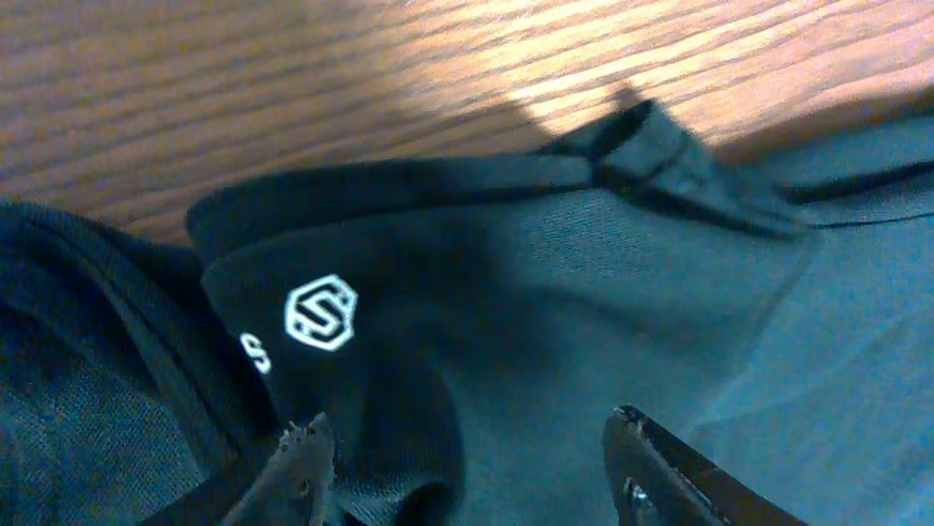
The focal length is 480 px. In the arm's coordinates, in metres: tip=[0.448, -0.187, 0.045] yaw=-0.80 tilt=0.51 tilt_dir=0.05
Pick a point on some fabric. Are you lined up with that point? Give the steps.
Fabric: pixel (456, 300)
Spot straight below the gripper: (408, 362)
Error right in the image: about 0.009 m
Error up in the image: about 0.022 m
Image right, in the arm's axes = (cos(yaw), sin(yaw)) = (cos(-0.80), sin(-0.80)) = (0.697, -0.717)
Image up, in the arm's axes = (-sin(yaw), cos(yaw)) = (0.717, 0.697)
Move = error right * image right + error up * image up = 0.009 * (0.697, -0.717) + 0.022 * (0.717, 0.697) = (0.022, 0.009) m
Target = tip + move = (0.448, -0.187) + (0.022, 0.009) = (0.470, -0.178) m
Length of the move = sqrt(0.022^2 + 0.009^2) = 0.024 m
Lined up (within 0.02 m)? 0.024 >= 0.02, so no
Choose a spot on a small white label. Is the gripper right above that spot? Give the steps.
Small white label: pixel (251, 338)
Spot straight below the gripper: (408, 362)
Error right in the image: about -0.041 m
Error up in the image: about 0.016 m
Image right, in the arm's axes = (cos(yaw), sin(yaw)) = (cos(-0.80), sin(-0.80)) = (0.697, -0.717)
Image up, in the arm's axes = (-sin(yaw), cos(yaw)) = (0.717, 0.697)
Move = error right * image right + error up * image up = -0.041 * (0.697, -0.717) + 0.016 * (0.717, 0.697) = (-0.017, 0.041) m
Target = tip + move = (0.448, -0.187) + (-0.017, 0.041) = (0.431, -0.146) m
Length of the move = sqrt((-0.017)^2 + 0.041^2) = 0.044 m
Lined up (within 0.02 m)? 0.044 >= 0.02, so no
